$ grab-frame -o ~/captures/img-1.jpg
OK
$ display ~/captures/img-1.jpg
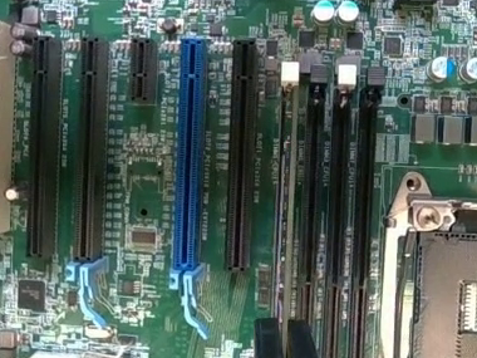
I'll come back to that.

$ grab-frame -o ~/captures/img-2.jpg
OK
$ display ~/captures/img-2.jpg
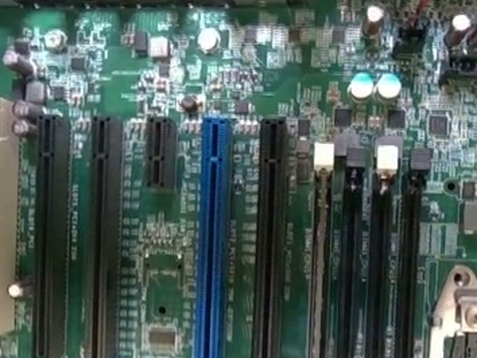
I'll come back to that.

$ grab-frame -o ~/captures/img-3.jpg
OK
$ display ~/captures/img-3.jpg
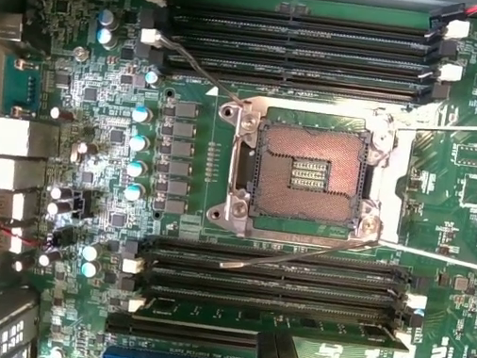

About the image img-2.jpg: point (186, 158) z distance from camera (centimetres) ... 20.0
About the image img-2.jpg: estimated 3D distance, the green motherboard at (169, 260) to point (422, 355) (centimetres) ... 9.8
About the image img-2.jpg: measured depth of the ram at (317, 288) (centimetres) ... 17.3
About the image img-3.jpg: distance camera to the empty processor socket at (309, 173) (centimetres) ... 20.1
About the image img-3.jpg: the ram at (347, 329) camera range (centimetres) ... 18.8
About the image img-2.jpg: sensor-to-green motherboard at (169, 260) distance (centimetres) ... 19.7
